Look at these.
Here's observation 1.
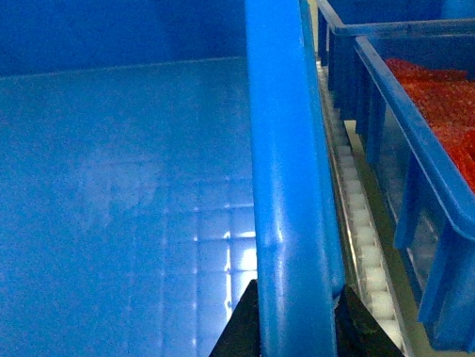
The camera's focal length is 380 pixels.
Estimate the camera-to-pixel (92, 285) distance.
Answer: Around 243 mm.
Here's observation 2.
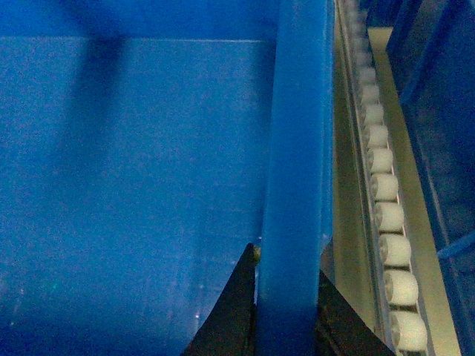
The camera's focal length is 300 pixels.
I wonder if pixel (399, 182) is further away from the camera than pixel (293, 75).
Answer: Yes.
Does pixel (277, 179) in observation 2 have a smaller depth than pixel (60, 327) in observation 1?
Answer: Yes.
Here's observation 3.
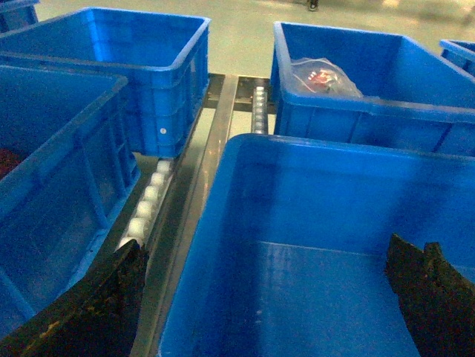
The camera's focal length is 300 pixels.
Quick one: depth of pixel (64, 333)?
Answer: Around 64 mm.
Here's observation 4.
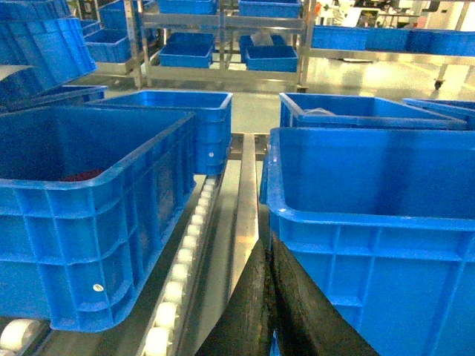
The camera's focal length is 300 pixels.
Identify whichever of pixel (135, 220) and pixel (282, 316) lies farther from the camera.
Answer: Pixel (135, 220).
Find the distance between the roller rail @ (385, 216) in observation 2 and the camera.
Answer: Around 309 mm.
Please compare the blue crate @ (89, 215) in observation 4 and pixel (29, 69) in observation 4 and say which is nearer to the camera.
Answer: The blue crate @ (89, 215) in observation 4.
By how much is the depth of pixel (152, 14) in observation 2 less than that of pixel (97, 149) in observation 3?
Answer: 60 mm.
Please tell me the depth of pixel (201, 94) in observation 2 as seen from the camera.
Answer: Around 284 mm.
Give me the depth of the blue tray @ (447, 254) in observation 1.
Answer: Around 278 mm.
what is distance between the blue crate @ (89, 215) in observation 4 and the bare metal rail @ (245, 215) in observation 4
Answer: Around 323 mm.
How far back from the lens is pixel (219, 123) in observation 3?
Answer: Around 704 mm.
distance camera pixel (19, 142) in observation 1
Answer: Around 299 mm.
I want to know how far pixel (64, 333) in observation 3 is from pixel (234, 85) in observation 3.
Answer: Around 870 mm.
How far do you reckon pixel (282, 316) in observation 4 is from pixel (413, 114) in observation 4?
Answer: Around 873 mm.
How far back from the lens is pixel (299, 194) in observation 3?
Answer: Around 349 mm.
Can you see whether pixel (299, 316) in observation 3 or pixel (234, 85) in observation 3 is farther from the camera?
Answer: Pixel (234, 85) in observation 3.
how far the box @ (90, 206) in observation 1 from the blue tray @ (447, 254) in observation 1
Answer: Around 267 mm.
